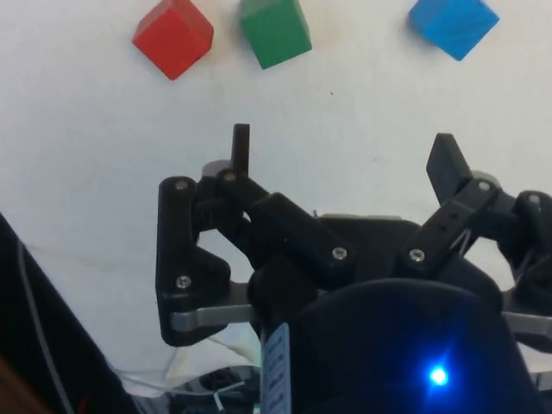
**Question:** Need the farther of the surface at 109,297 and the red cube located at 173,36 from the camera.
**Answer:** the surface at 109,297

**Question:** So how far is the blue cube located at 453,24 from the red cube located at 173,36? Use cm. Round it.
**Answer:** 24 cm

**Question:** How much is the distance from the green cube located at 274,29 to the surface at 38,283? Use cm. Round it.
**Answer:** 50 cm

